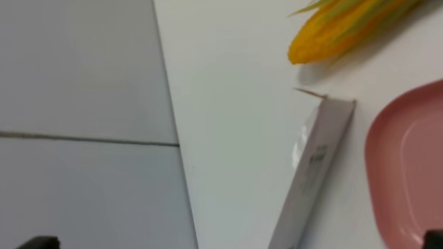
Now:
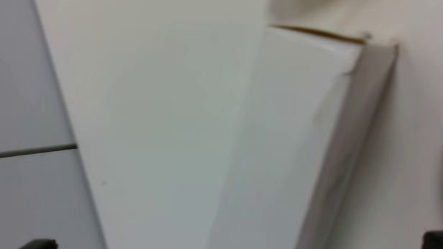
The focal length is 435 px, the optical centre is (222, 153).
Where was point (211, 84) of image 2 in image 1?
[264, 114]
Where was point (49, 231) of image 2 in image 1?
[160, 190]
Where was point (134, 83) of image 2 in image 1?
[218, 110]
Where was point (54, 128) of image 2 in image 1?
[166, 133]
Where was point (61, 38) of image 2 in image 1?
[174, 80]
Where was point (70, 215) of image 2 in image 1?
[171, 184]
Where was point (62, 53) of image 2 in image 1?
[174, 89]
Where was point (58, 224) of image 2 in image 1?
[165, 188]
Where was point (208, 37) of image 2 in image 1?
[265, 88]
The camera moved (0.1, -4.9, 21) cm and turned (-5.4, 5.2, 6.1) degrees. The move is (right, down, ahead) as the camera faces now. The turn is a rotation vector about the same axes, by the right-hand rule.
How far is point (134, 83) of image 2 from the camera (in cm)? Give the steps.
Same point in image 1: (218, 110)
Lens distortion: small
Without the rotation = (218, 110) rotated by (5.4, -5.2, -6.1) degrees = (171, 71)
Disparity in x = 171 - 134 = 37 px
Pixels from centre = 171 - 222 = -51 px
Depth = (focal length * move right - pixels from centre * move ahead) / disparity = (435 * 0.1 - (-51) * 21) / 37 = (43.5 - (-1071)) / 37 = 1114.5 / 37 = 30.1 cm
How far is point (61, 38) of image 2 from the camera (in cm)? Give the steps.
Same point in image 1: (174, 80)
Lens distortion: small
Without the rotation = (174, 80) rotated by (5.4, -5.2, -6.1) degrees = (122, 44)
Disparity in x = 122 - 61 = 61 px
Pixels from centre = 122 - 222 = -100 px
Depth = (focal length * move right - pixels from centre * move ahead) / disparity = (435 * 0.1 - (-100) * 21) / 61 = (43.5 - (-2100)) / 61 = 2143.5 / 61 = 35.1 cm
